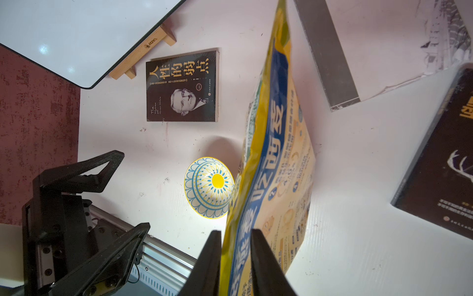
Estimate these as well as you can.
gripper lateral delta to the breakfast bowl at [208, 187]:
Left: 6.2 centimeters.
forward distance from the jaw tips along the gripper's axis to the breakfast bowl at [208, 187]:
24.7 centimeters.
